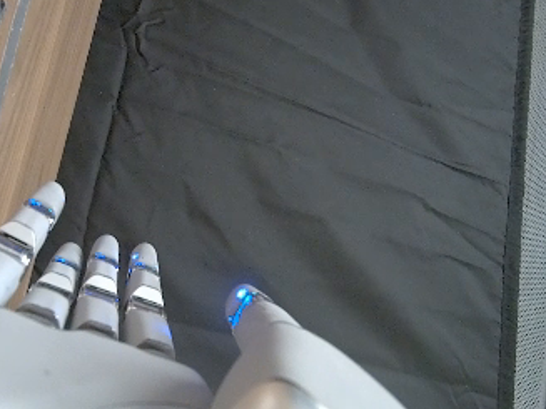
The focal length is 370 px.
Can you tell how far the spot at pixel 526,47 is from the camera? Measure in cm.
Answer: ~95.4 cm
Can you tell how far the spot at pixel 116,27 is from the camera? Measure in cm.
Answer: ~55.9 cm
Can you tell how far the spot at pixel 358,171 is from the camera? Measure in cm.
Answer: ~71.0 cm
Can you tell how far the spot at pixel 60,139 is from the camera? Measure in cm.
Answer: ~43.7 cm
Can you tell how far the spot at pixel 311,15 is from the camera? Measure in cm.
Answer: ~73.7 cm
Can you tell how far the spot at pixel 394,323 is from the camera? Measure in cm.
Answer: ~68.0 cm
